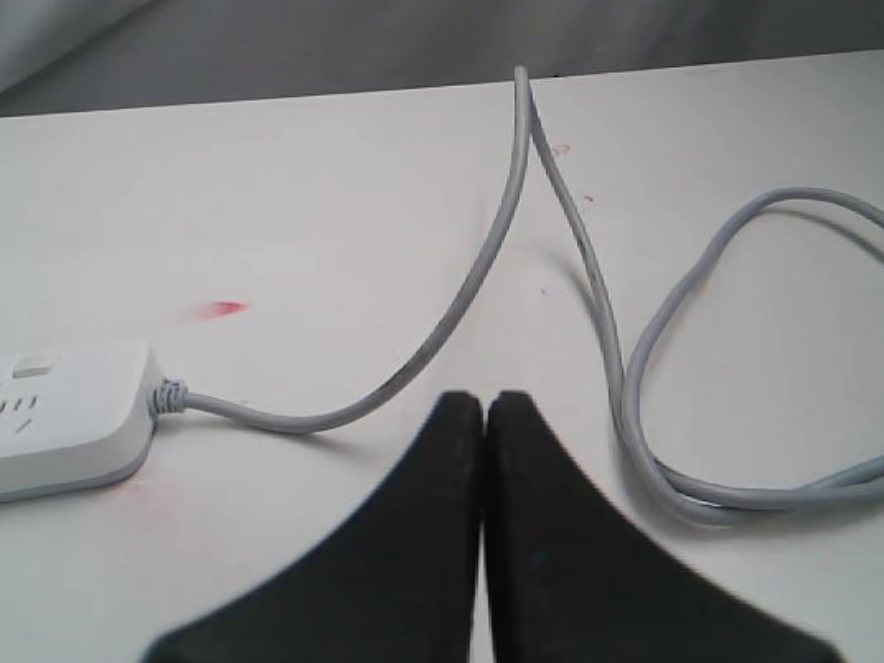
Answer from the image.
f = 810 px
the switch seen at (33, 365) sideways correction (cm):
left 19.7
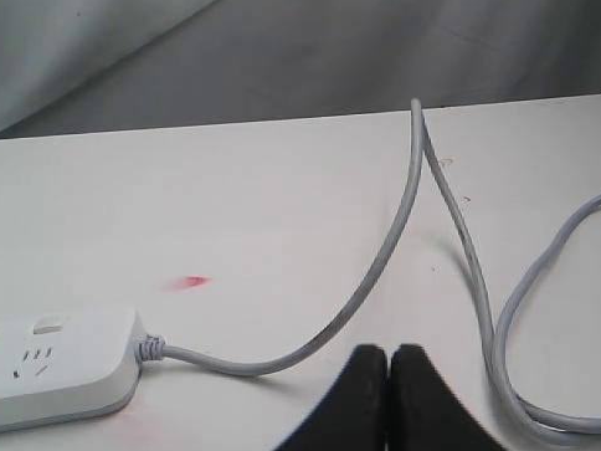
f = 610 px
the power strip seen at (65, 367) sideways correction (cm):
left 17.2
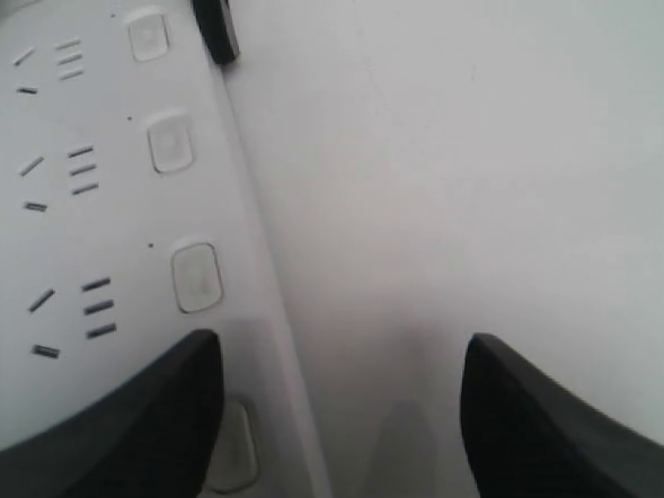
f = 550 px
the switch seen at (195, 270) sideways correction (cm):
left 3.7
